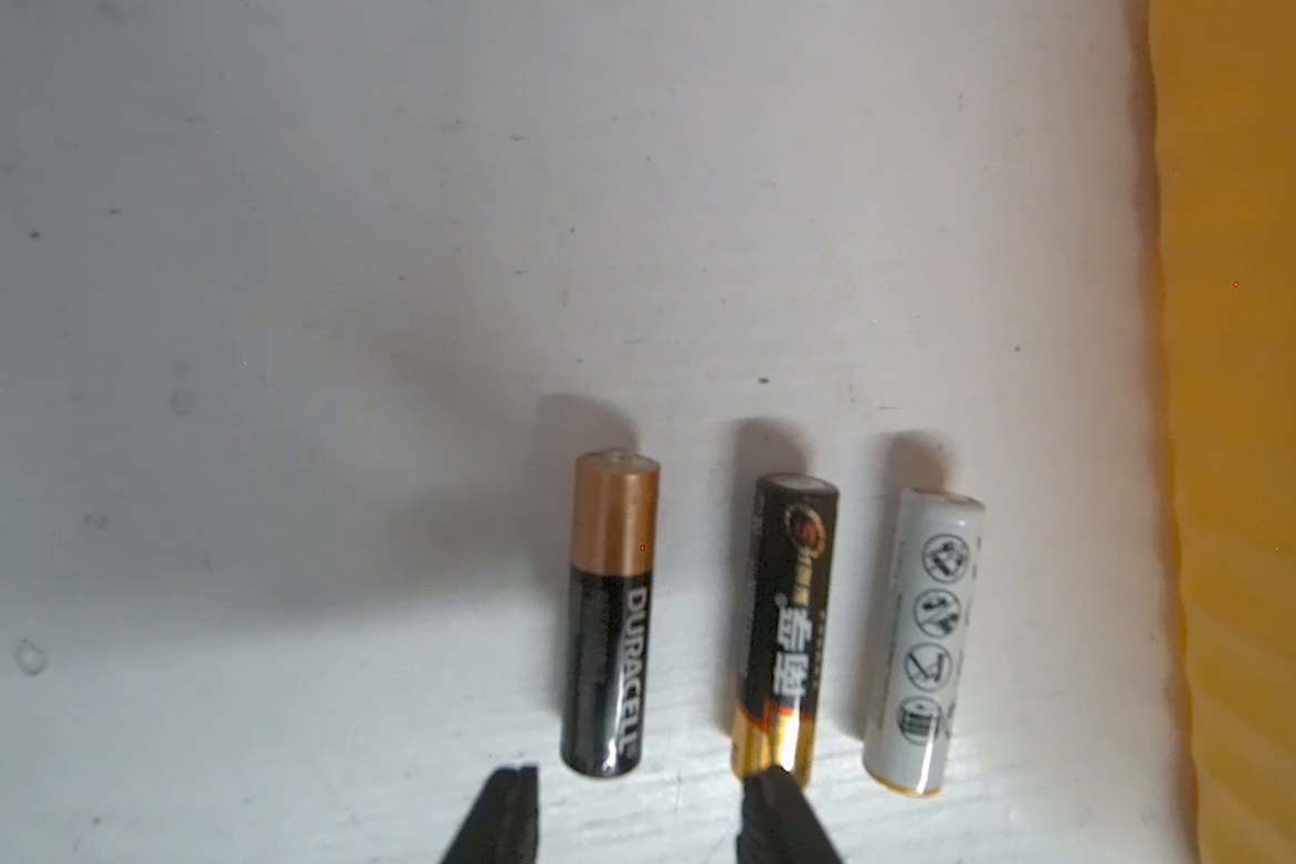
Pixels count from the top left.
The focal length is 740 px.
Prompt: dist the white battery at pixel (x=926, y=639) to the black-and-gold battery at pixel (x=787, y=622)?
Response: 1.0 in

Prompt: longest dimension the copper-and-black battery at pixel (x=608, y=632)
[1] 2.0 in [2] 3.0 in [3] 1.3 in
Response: [1] 2.0 in

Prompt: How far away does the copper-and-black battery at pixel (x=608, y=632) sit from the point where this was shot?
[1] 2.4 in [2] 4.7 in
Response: [2] 4.7 in

